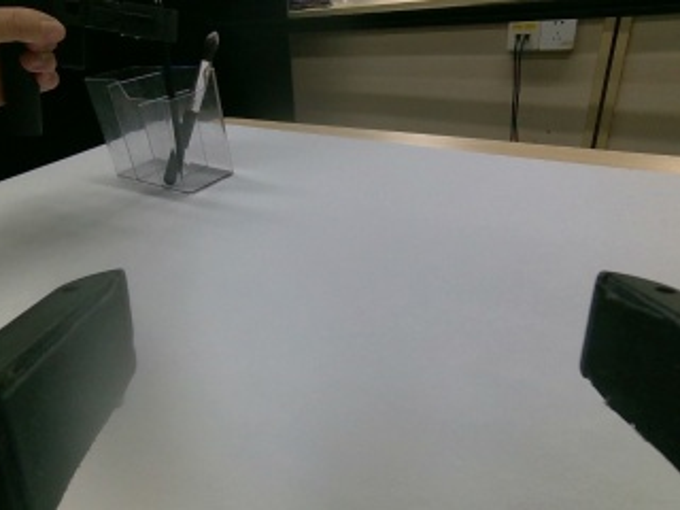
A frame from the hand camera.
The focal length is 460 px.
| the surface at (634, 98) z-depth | 1291 millimeters. |
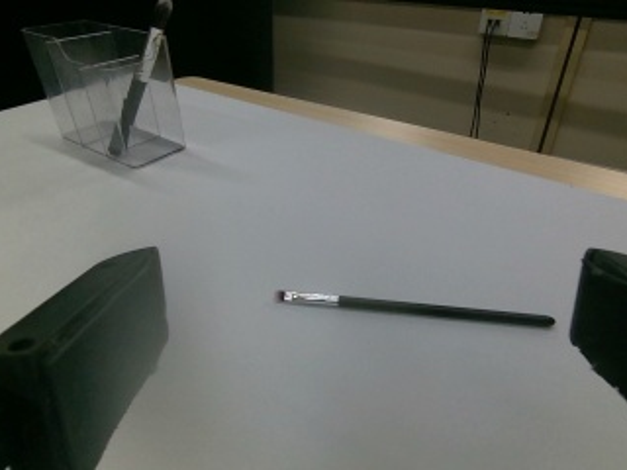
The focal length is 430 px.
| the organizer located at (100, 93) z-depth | 346 millimeters. |
